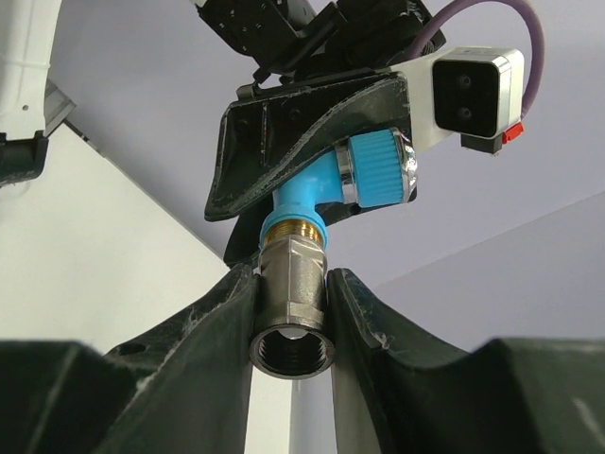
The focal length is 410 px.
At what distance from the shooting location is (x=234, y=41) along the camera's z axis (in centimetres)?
30.2

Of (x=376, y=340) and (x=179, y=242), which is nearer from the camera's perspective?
(x=376, y=340)

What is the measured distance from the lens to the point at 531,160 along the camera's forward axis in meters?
0.778

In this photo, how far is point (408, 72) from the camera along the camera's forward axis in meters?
0.226

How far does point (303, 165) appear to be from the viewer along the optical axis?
7.64 inches

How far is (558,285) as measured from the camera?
758 millimetres

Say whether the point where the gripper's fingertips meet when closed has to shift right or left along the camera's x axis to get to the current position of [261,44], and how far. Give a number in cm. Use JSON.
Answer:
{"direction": "left", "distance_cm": 2.6}

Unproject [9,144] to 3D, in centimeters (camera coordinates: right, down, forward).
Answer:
(-31.5, -8.9, 43.1)

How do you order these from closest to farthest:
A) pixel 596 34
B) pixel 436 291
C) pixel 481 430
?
1. pixel 481 430
2. pixel 596 34
3. pixel 436 291

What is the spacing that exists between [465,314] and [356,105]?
737mm

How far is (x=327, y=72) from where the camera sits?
292 mm

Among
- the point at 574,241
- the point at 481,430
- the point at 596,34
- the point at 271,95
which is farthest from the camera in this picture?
the point at 574,241

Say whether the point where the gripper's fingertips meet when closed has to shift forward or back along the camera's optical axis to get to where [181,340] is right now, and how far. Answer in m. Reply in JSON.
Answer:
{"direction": "back", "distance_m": 0.072}

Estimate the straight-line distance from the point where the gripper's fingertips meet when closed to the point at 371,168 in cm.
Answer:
7.2

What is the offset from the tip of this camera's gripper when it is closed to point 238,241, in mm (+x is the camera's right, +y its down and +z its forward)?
(-27, -10, 49)

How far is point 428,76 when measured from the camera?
228 millimetres

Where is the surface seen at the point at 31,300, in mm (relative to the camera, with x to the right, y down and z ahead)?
(-356, 96, 528)

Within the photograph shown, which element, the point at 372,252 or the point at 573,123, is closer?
the point at 573,123

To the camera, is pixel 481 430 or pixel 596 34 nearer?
pixel 481 430

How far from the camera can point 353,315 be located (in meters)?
0.095

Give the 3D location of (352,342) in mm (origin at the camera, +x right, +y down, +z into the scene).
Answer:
(10, 22, 79)

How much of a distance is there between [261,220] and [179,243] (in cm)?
65.1

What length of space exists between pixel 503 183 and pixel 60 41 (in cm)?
83.7

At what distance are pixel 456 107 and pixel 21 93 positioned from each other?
425 millimetres

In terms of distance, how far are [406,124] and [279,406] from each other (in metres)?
0.780

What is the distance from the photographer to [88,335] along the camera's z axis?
572mm

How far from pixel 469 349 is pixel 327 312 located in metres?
0.754
